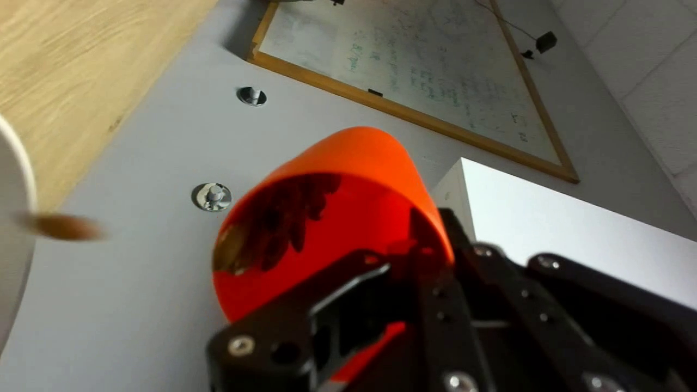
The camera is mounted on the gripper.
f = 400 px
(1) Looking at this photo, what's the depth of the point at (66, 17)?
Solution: roughly 25.4 centimetres
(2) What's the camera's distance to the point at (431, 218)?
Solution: roughly 12.7 centimetres
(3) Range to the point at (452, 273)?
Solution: roughly 11.4 centimetres
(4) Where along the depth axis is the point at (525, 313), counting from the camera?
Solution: roughly 9.0 centimetres
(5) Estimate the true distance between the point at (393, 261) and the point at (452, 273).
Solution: roughly 2.0 centimetres
